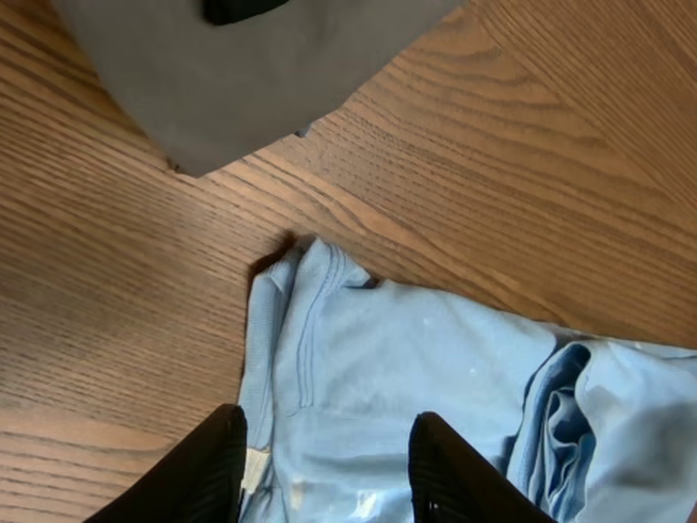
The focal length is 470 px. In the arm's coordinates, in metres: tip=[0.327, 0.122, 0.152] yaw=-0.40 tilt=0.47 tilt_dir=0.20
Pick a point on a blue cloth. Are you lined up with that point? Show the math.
Blue cloth: pixel (585, 411)
Spot straight below the gripper: (207, 269)
Gap right in the image ~ 0.269 m
Gap up in the image ~ -0.125 m
Image right, in the arm's axes = (cos(yaw), sin(yaw)) = (cos(-0.40), sin(-0.40)) = (0.921, -0.389)
Image up, in the arm's axes = (-sin(yaw), cos(yaw)) = (0.389, 0.921)
Move = gap right * image right + gap up * image up = 0.269 * (0.921, -0.389) + (-0.125) * (0.389, 0.921) = (0.199, -0.220) m
Goal = tip + move = (0.327, 0.122) + (0.199, -0.220) = (0.526, -0.098) m
Length of the move = sqrt(0.199**2 + (-0.220)**2) = 0.297 m
Lined up (within 0.02 m)? 0.297 >= 0.02, so no
